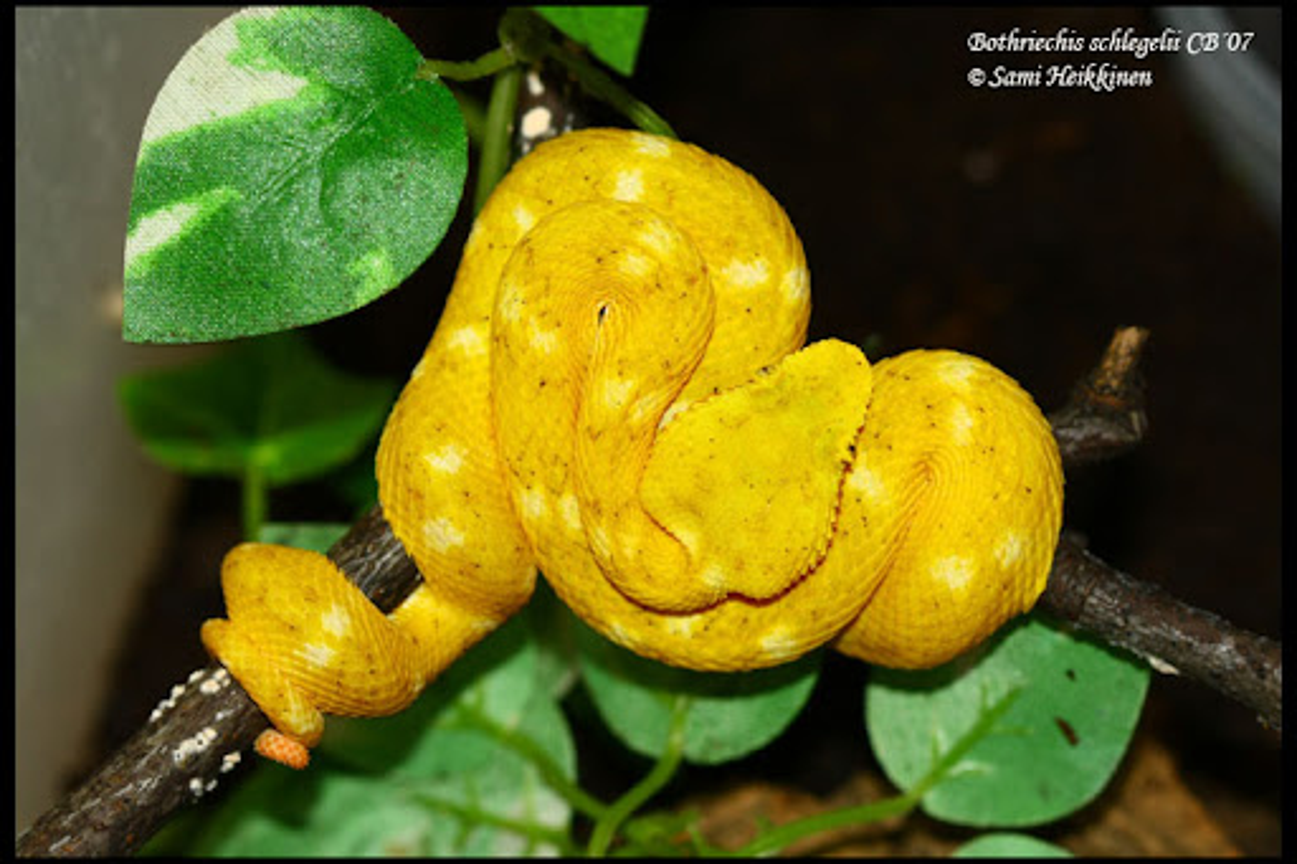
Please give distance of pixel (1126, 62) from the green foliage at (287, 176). 15.8 centimeters
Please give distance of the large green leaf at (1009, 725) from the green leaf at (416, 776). 8.6 centimeters
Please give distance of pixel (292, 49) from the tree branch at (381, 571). 6.3 centimeters
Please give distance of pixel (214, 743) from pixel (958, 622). 9.0 centimeters
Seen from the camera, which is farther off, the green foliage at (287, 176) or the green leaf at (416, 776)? the green leaf
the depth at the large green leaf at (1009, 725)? 26.8 centimeters
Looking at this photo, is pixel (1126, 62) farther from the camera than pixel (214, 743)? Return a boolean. true
